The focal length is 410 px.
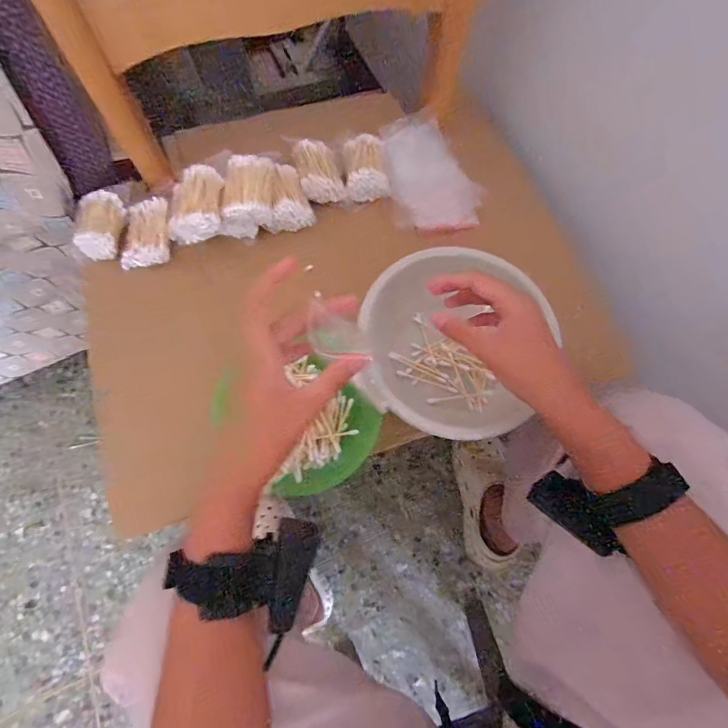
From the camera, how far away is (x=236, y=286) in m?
0.53

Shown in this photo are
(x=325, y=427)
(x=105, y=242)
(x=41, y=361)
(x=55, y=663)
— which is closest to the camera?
(x=325, y=427)

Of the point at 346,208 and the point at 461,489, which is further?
the point at 461,489

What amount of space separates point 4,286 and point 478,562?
94.2 centimetres

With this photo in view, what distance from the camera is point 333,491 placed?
0.83 m

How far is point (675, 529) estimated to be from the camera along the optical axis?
28.9 cm

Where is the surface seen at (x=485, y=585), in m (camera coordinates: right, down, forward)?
(0.226, 0.411, 0.751)

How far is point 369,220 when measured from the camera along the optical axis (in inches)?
20.88

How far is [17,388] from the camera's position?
90.1 centimetres

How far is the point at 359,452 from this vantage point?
85.5 cm

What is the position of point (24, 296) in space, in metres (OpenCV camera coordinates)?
(-0.570, -0.113, 0.681)

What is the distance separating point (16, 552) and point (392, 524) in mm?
736

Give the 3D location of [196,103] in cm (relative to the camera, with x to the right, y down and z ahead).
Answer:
(-22.0, -34.4, 53.4)

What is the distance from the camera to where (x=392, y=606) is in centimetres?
76.8

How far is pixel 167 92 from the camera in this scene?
1.691 ft

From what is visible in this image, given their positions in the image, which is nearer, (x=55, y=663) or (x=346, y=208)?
(x=346, y=208)

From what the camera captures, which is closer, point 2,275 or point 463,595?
point 2,275

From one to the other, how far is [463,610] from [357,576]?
20.4cm

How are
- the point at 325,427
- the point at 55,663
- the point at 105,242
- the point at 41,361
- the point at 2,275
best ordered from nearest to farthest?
the point at 325,427
the point at 105,242
the point at 2,275
the point at 55,663
the point at 41,361

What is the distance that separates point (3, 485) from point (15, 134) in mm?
714

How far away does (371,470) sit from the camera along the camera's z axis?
847 mm

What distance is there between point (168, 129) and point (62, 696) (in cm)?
93.7

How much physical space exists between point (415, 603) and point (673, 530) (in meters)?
0.60
